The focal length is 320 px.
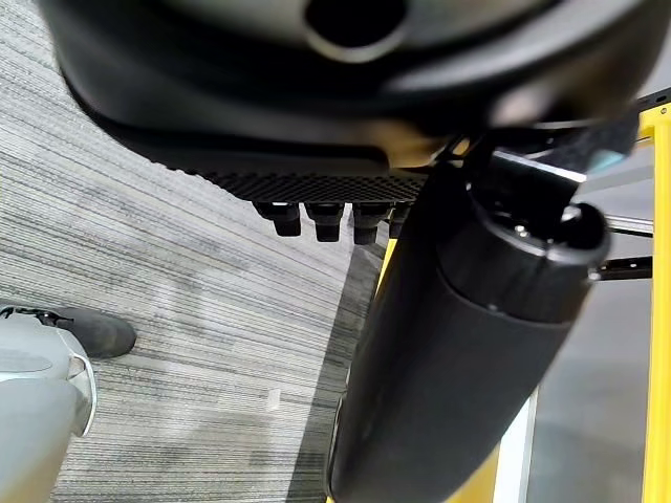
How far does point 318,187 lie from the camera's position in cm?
8.3

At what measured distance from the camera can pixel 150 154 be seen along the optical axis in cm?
6.0

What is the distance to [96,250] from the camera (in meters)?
0.491

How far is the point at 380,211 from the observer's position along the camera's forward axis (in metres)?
0.146

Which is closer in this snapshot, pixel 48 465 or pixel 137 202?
pixel 48 465

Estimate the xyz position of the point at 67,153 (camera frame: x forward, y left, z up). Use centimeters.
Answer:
(47.3, 43.0, 17.1)

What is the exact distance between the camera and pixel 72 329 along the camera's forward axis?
0.460 metres

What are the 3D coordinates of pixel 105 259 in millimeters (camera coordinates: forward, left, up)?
(497, 388, 12)

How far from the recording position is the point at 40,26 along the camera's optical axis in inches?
17.88

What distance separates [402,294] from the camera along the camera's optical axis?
6.9cm

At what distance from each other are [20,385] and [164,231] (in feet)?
1.319

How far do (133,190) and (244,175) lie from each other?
56.7cm

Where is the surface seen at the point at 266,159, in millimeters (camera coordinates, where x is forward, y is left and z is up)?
(63, 17, 21)

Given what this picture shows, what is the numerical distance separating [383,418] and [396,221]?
0.326 feet

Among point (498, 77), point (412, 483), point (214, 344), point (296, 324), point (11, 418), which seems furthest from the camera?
point (296, 324)

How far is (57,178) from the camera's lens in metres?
0.466

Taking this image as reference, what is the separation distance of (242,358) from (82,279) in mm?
291

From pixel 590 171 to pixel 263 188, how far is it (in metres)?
0.073

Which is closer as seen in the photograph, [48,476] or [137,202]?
[48,476]

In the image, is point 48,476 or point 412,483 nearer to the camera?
point 412,483

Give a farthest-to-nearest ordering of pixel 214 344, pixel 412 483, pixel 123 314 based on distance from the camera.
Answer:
pixel 214 344
pixel 123 314
pixel 412 483

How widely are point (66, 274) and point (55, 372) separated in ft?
1.072

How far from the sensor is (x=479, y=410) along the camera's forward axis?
72 millimetres
